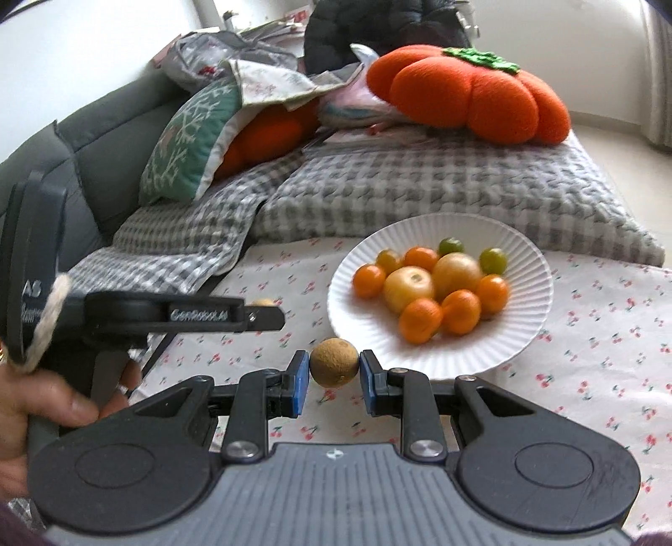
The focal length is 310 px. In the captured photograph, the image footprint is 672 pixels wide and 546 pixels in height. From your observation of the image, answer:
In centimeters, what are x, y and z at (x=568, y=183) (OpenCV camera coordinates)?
(29.2, -12.7, 29.1)

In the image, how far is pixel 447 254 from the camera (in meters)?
0.302

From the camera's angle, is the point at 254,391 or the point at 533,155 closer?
the point at 254,391

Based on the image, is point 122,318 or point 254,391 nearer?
point 254,391

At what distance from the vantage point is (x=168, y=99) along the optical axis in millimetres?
784

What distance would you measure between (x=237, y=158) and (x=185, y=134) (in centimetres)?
12.7

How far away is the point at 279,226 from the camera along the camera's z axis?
0.457 m

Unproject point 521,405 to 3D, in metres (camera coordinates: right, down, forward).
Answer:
(0.050, 0.032, 0.067)

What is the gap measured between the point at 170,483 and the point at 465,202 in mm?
379

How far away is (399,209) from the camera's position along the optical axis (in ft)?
1.250

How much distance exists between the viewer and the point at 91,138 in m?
0.632

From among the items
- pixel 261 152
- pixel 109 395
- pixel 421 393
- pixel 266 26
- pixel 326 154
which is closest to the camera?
pixel 421 393

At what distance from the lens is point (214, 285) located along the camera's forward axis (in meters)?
0.454

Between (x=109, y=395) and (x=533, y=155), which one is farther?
(x=533, y=155)

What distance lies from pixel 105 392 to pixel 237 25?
5.393 feet

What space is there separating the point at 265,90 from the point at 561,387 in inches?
26.02

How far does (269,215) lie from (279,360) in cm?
24.2

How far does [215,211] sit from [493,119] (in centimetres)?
45.4

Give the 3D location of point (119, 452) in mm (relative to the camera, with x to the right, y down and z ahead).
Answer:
(-44, 35, 46)

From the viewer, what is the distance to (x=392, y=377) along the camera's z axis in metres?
0.101

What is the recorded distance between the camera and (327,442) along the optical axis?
0.235m

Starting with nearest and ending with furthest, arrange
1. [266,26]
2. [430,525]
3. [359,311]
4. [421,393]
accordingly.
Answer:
[430,525] → [421,393] → [359,311] → [266,26]

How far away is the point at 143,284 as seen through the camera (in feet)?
1.329
